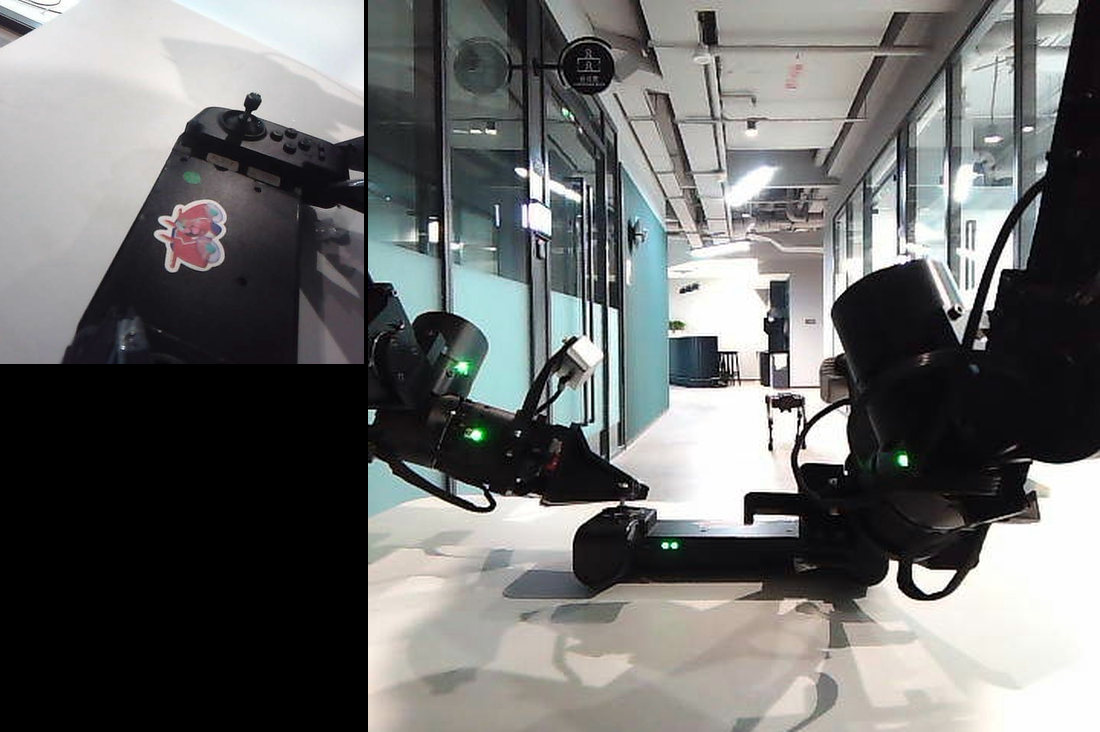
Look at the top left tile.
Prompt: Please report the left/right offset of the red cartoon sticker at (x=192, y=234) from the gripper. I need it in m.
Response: My estimate is 0.027 metres right.

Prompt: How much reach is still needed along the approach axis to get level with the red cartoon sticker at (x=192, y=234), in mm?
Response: 69 millimetres forward.

